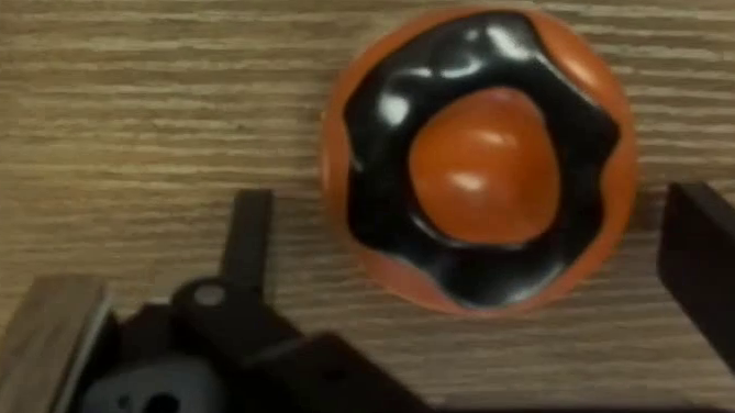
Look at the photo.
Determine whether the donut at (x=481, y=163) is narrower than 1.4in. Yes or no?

No

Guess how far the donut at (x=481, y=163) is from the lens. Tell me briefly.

The range from the camera to the donut at (x=481, y=163) is 5.8in.

